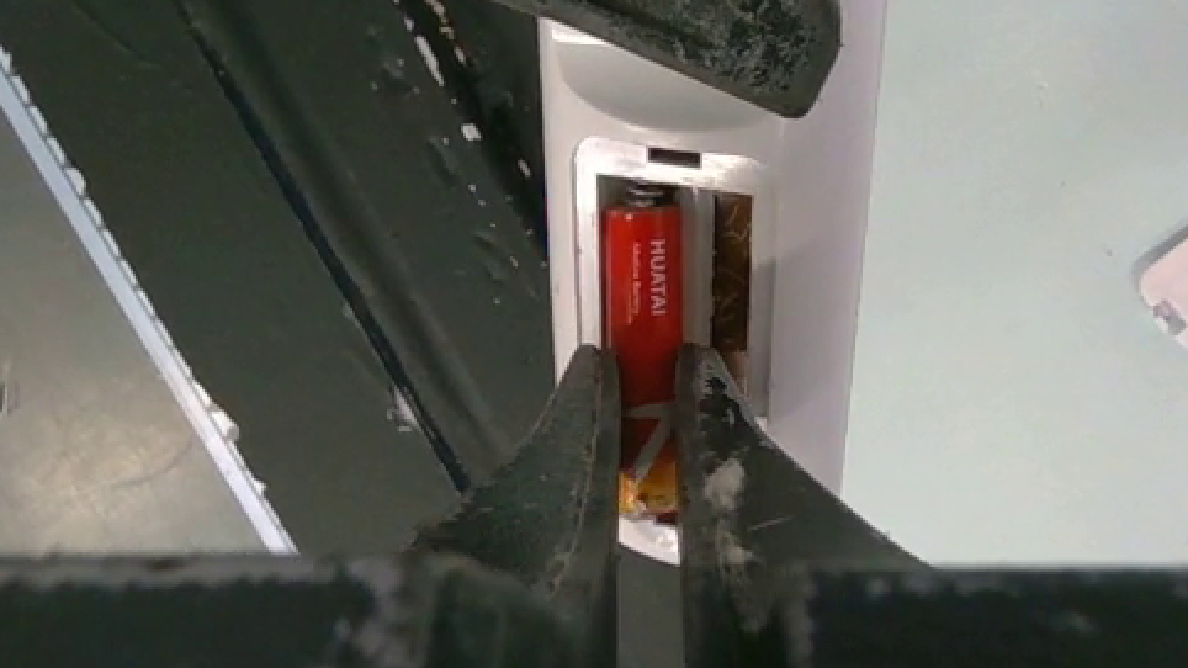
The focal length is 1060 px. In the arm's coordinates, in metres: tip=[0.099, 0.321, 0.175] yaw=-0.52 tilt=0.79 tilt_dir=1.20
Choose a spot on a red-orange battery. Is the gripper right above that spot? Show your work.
Red-orange battery: pixel (644, 223)
Going straight down, the gripper lands at: (737, 244)
Gap right in the picture ≈ 0.000 m
Gap up in the picture ≈ 0.020 m
Picture right, in the arm's axes = (cos(yaw), sin(yaw)) = (cos(-0.52), sin(-0.52)) = (0.868, -0.497)
Picture up, in the arm's axes = (-sin(yaw), cos(yaw)) = (0.497, 0.868)
Move = gap right × picture right + gap up × picture up = 0.000 × (0.868, -0.497) + 0.020 × (0.497, 0.868) = (0.010, 0.017) m
New position = tip + move = (0.099, 0.321) + (0.010, 0.017) = (0.109, 0.338) m
Length of the move = √(0.010² + 0.017²) = 0.01972 m
Lined up (within 0.02 m)? 0.01972 < 0.02, so yes
